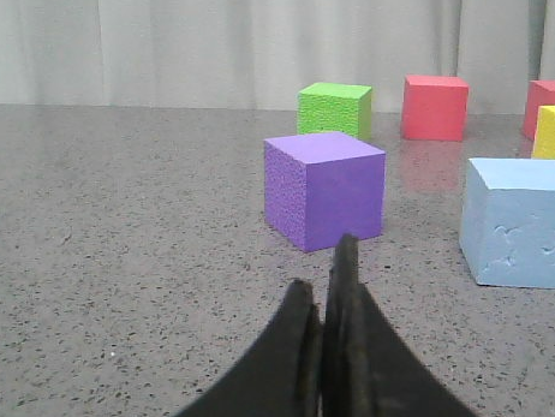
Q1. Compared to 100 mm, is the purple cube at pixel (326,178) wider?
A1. no

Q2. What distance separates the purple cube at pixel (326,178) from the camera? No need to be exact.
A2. It's about 360 mm away.

